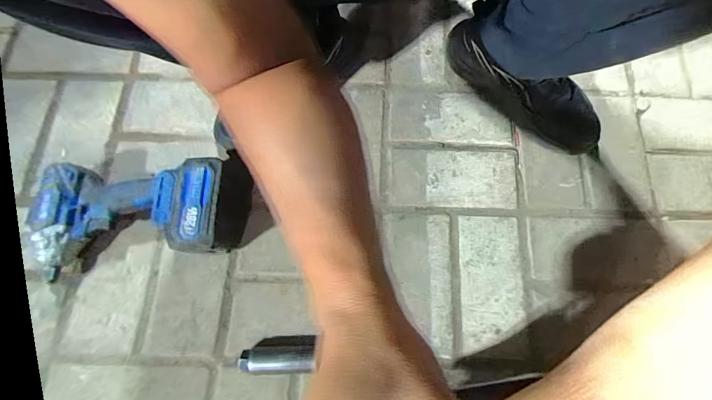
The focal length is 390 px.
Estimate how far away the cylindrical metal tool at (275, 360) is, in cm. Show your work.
Opposite edges: (237, 361), (314, 360)
Real size parallel to the image plane: about 9.4 cm
Size in pixels = sqrt((314 - 237)^2 + (361 - 360)^2) = 77 px
Depth = focal length * real size / size in pixels = 390 * 9.4 / 77 = 47.6 cm
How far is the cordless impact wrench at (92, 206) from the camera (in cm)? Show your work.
Opposite edges: (25, 223), (253, 183)
Real size parallel to the image plane: about 29.9 cm
Size in pixels = sqrt((253 - 25)^2 + (223 - 183)^2) = 231 px
Depth = focal length * real size / size in pixels = 390 * 29.9 / 231 = 50.5 cm
